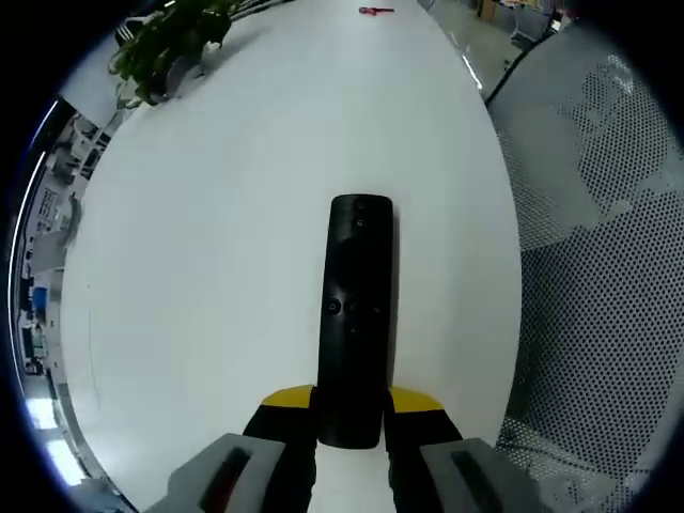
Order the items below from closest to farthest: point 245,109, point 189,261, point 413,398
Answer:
point 413,398, point 189,261, point 245,109

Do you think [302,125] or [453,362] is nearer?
[453,362]

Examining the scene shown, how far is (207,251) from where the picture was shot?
0.155m

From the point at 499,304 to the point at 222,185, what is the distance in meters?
0.237

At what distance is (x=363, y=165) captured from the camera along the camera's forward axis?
15.2 centimetres

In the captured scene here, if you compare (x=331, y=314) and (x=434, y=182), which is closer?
(x=331, y=314)

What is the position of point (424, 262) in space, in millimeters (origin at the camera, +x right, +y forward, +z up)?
(44, 135, 7)

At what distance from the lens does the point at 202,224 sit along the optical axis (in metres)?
0.161

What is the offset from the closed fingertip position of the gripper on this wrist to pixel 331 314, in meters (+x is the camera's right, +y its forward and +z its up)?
(-0.009, -0.010, 0.030)

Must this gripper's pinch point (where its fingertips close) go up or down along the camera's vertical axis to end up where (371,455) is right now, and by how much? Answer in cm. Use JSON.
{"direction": "down", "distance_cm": 7.1}

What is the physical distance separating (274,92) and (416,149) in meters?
0.185

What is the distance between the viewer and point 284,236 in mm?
149

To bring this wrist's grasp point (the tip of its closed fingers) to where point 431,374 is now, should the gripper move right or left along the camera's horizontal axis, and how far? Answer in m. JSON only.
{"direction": "right", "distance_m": 0.050}

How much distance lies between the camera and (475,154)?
5.70 inches

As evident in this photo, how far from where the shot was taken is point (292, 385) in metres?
0.131

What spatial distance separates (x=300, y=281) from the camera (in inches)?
5.59

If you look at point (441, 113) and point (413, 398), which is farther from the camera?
point (441, 113)

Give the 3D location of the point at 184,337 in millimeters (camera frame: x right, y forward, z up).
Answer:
(-143, 145, -53)

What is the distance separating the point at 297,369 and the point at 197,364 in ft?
0.303

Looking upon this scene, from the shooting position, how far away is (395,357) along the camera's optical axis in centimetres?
12.7

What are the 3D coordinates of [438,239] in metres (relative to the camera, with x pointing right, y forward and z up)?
(0.054, 0.137, 0.022)

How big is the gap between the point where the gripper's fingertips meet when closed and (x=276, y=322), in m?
0.054

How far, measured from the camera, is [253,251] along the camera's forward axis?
150 mm

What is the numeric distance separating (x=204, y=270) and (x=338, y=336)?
4.87 inches

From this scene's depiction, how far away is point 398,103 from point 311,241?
154 mm

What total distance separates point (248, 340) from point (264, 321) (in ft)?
0.064

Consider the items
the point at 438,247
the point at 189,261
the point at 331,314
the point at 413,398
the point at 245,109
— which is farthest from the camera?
the point at 245,109
